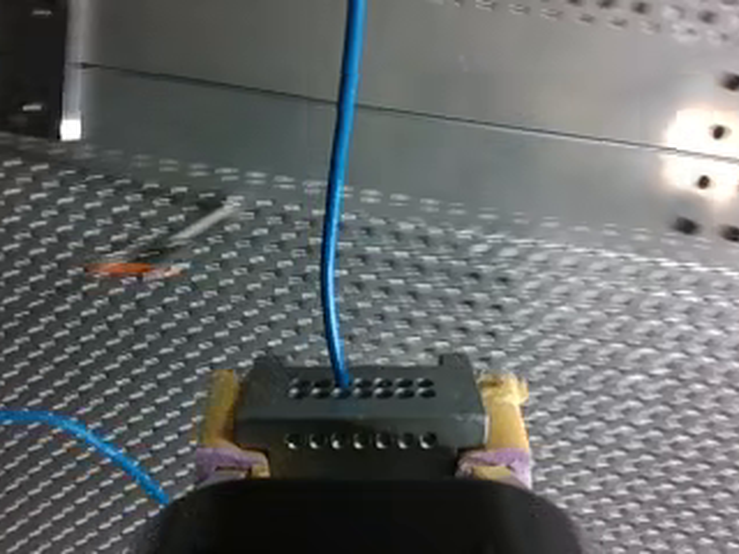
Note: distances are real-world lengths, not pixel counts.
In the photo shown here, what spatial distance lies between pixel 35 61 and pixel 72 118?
42 mm

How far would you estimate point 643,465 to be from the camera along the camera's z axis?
505mm

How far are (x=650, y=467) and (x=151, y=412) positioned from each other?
373 mm

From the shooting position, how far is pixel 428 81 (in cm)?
44.6

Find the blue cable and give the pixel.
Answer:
[336,231]

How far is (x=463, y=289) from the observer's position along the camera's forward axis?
48.1 cm

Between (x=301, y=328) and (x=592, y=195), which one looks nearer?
(x=592, y=195)

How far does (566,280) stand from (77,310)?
0.352 metres

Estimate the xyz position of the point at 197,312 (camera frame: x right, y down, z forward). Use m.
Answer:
(-0.125, 0.026, 0.503)

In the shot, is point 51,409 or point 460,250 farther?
point 51,409

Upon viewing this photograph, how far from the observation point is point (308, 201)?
1.555ft

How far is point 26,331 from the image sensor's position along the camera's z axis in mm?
518

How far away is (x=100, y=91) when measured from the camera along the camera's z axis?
46.7cm

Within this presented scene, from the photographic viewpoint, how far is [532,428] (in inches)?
19.91

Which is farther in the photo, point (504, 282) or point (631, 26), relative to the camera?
point (504, 282)

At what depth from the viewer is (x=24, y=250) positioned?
1.644 ft

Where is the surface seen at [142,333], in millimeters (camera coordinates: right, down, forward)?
(-168, 42, 511)

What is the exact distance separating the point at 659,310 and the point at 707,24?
180 mm

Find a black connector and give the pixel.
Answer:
(347,418)
